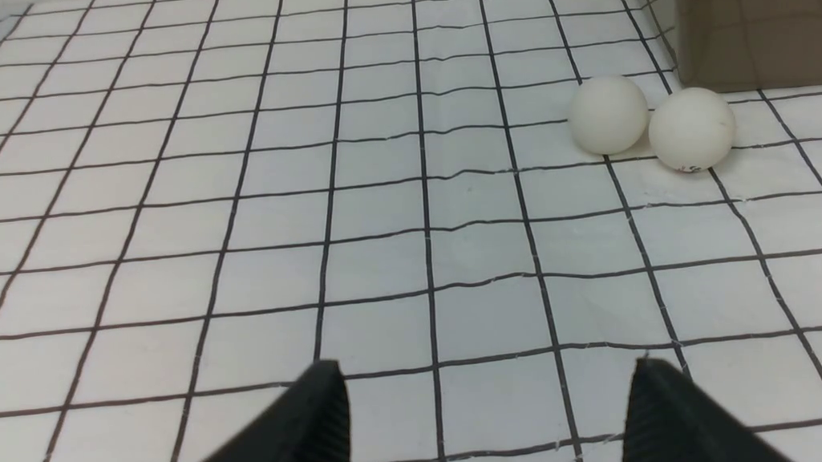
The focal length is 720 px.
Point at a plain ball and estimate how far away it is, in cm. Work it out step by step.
Pixel: (609, 117)
Endpoints: (567, 117), (648, 113)
Span in pixels = √((648 − 567)² + (117 − 113)²) = 81 px
True span ≈ 4.0 cm
Distance = focal length × true span / span in pixels = 720 × 4.0 / 81 = 35.6 cm
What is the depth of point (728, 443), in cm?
8.9
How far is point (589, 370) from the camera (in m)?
0.281
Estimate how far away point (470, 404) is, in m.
0.273
